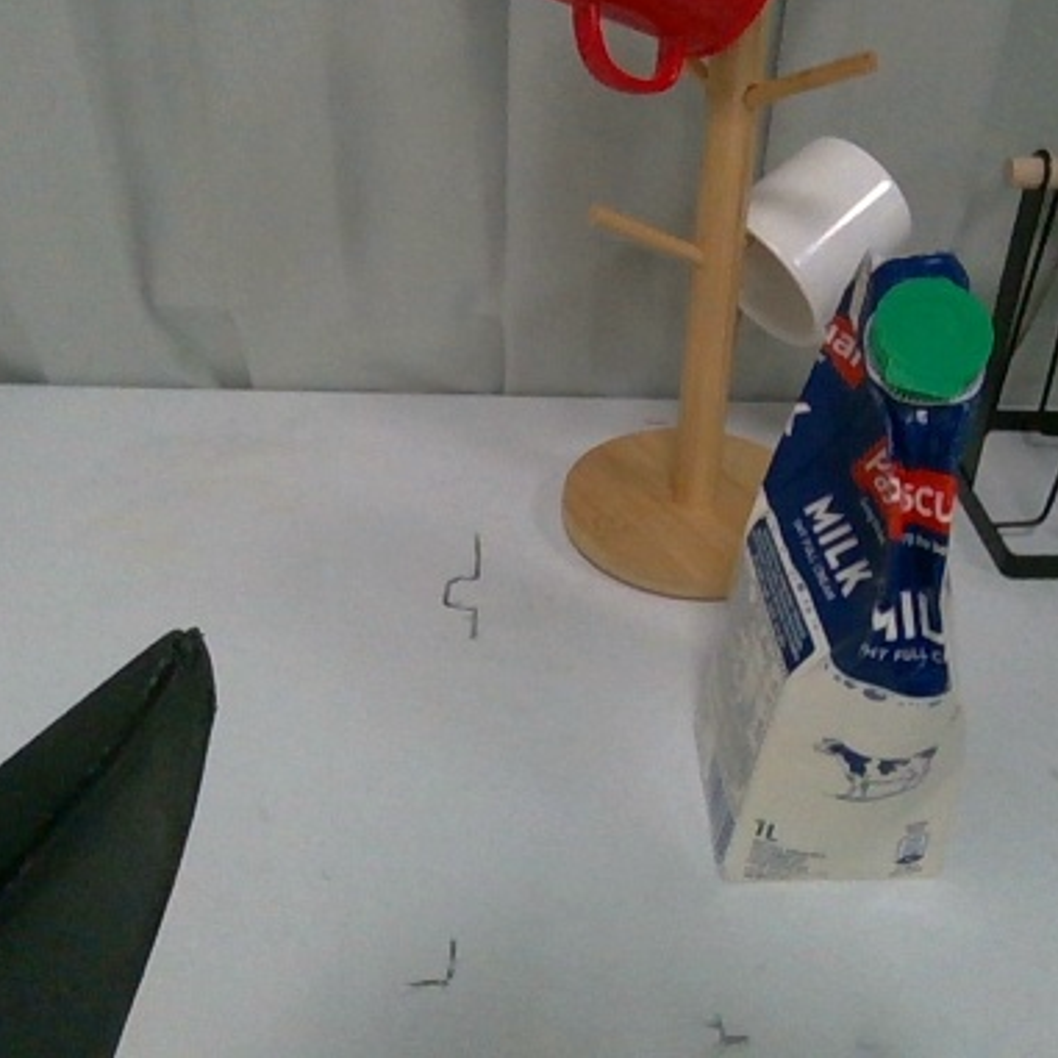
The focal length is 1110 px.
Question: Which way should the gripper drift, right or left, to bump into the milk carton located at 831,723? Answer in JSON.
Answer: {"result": "right"}

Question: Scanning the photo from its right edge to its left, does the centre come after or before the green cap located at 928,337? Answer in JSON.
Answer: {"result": "after"}

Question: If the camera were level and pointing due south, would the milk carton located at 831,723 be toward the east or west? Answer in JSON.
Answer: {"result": "west"}

